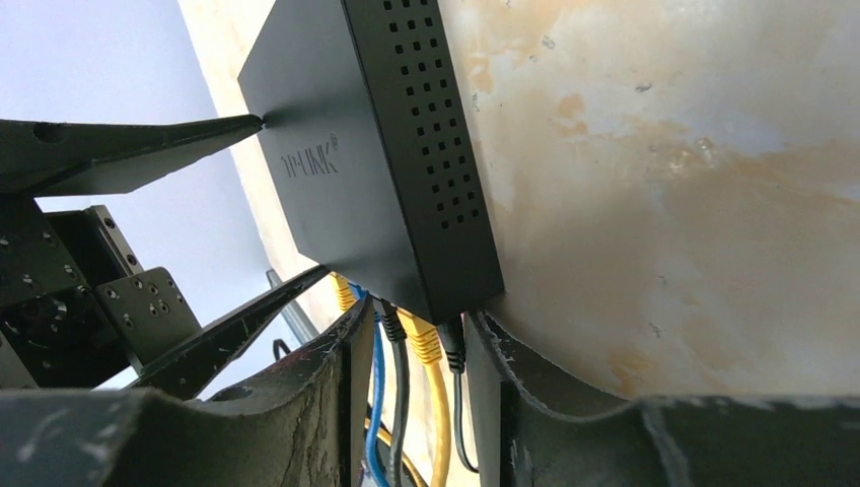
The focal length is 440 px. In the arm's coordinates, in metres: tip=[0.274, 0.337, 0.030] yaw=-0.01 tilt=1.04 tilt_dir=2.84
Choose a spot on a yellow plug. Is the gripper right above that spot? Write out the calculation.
Yellow plug: at (426, 340)
Where the gripper would land: (418, 306)
Offset right in the image ≈ -0.006 m
Offset up in the image ≈ -0.025 m
Image right, in the arm's axes = (cos(yaw), sin(yaw)) = (cos(-0.01), sin(-0.01)) = (1.000, -0.010)
Image up, in the arm's axes = (-sin(yaw), cos(yaw)) = (0.010, 1.000)
Move = offset right × image right + offset up × image up = -0.006 × (1.000, -0.010) + (-0.025) × (0.010, 1.000) = (-0.006, -0.025) m
Target = tip + move = (0.274, 0.337) + (-0.006, -0.025) = (0.268, 0.312) m
Length of the move = √((-0.006)² + (-0.025)²) = 0.026 m
Lined up (within 0.02 m)? 0.026 ≥ 0.02, so no
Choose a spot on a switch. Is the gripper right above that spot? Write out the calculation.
Switch: at (356, 183)
Where the gripper would land: (418, 306)
Offset right in the image ≈ -0.018 m
Offset up in the image ≈ 0.042 m
Image right, in the arm's axes = (cos(yaw), sin(yaw)) = (cos(-0.01), sin(-0.01)) = (1.000, -0.010)
Image up, in the arm's axes = (-sin(yaw), cos(yaw)) = (0.010, 1.000)
Move = offset right × image right + offset up × image up = -0.018 × (1.000, -0.010) + 0.042 × (0.010, 1.000) = (-0.018, 0.042) m
Target = tip + move = (0.274, 0.337) + (-0.018, 0.042) = (0.256, 0.379) m
Length of the move = √((-0.018)² + 0.042²) = 0.046 m
Lined up (within 0.02 m)? 0.046 ≥ 0.02, so no
